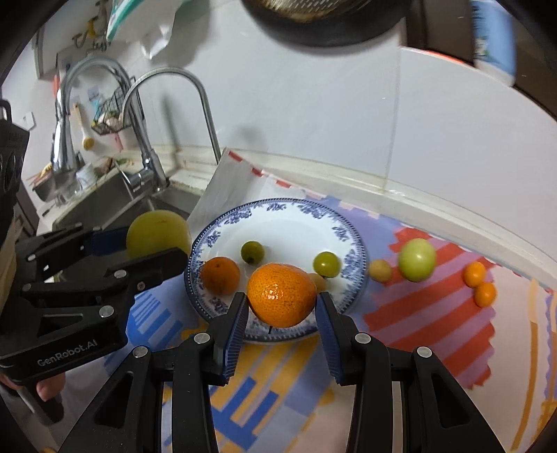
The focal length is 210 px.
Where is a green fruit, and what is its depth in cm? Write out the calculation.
Position in the image: (326, 263)
Opposite edges: (316, 256), (338, 273)
Size in the image = sqrt((338 - 316)**2 + (273 - 256)**2) = 28 px
Actual size ~ 3.1 cm
Depth = focal length * actual size / size in the image = 210 * 3.1 / 28 = 23.2 cm
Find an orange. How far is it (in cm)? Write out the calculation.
Position in the image: (281, 293)
Opposite edges: (250, 277), (310, 312)
Size in the image = sqrt((310 - 250)**2 + (312 - 277)**2) = 69 px
Actual size ~ 4.0 cm
Depth = focal length * actual size / size in the image = 210 * 4.0 / 69 = 12.2 cm
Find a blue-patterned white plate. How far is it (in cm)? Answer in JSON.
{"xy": [295, 230], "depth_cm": 28.9}
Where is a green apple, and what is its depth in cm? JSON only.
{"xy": [418, 255], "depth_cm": 19.8}
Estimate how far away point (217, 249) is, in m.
0.27
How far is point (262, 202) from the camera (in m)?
0.33
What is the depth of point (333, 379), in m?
0.15
